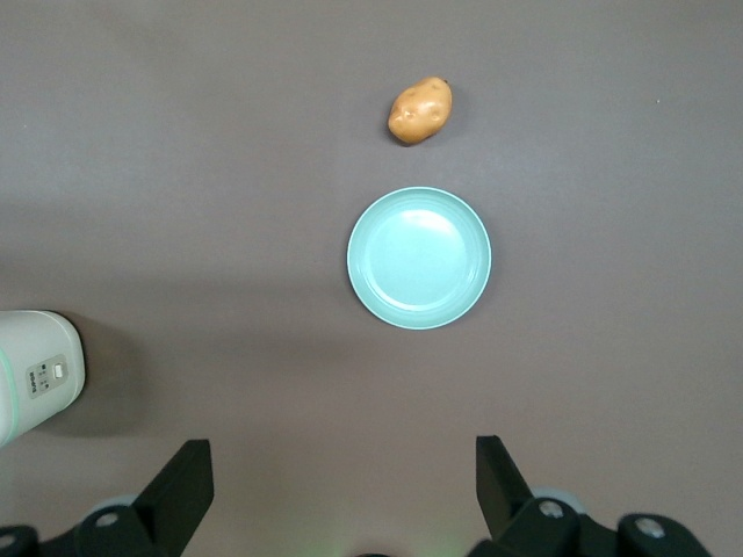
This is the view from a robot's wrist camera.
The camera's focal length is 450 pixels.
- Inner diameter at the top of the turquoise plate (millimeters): 184
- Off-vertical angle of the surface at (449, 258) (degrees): 87
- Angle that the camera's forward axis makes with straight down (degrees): 8
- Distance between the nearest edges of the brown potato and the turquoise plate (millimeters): 58
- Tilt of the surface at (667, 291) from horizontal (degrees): 0
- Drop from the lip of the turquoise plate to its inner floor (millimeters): 14
